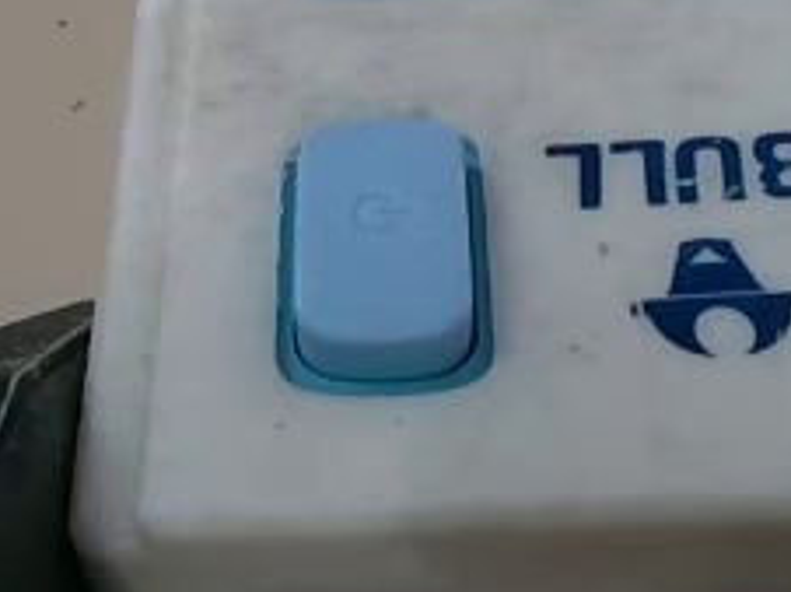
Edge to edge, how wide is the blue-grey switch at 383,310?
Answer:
1.0 centimeters
